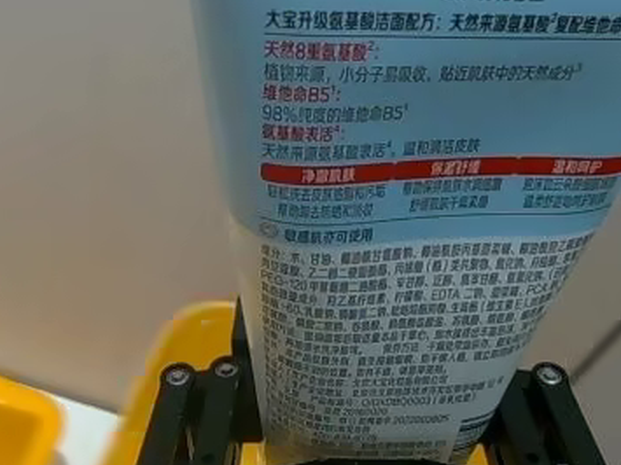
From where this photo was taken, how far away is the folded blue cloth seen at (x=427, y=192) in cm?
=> I can't find the folded blue cloth in this picture.
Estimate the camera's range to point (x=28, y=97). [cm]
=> 27.3 centimetres.
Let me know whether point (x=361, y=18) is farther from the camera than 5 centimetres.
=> Yes.
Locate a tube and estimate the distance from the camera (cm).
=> (x=453, y=111), 7.8 centimetres
